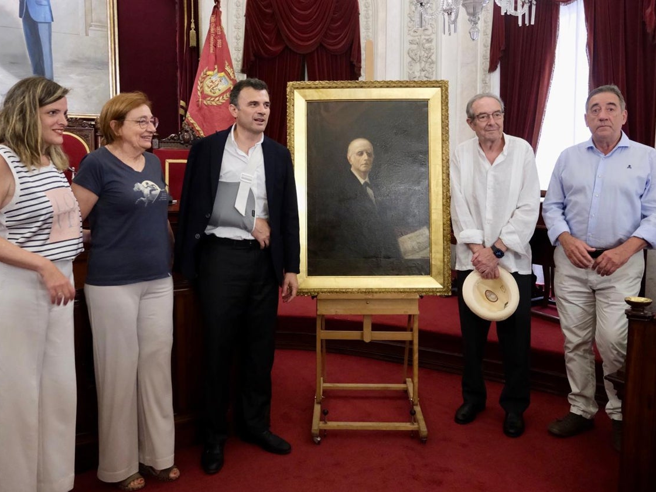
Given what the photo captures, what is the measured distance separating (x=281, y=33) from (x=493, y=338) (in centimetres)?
389

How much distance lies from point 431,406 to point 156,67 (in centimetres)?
448

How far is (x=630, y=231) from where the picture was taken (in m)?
2.79

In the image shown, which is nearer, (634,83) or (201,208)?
(201,208)

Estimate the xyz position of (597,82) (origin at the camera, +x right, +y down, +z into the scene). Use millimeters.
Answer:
(2315, -1409, 4961)

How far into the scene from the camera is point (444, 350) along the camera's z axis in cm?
409

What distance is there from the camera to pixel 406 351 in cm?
338

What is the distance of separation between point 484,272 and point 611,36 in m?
3.10

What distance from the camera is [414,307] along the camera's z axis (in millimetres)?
2959

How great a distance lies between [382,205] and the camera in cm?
292

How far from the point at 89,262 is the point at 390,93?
1.66 m

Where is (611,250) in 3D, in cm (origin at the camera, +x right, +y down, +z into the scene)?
(134, 2, 272)

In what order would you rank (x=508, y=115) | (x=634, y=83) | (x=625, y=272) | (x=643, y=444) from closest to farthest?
(x=643, y=444) < (x=625, y=272) < (x=634, y=83) < (x=508, y=115)

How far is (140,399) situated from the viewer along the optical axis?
2459mm

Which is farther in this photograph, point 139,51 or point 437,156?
point 139,51

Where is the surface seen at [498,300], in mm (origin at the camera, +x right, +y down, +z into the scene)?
(858, 276, 2905)

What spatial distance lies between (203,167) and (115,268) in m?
0.63

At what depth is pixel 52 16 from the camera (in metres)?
5.36

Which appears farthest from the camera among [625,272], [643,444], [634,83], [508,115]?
[508,115]

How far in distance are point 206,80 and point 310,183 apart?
9.76ft

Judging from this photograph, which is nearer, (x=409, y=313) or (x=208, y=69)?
(x=409, y=313)

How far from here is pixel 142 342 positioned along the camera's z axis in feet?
7.80

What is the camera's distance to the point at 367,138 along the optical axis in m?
2.93
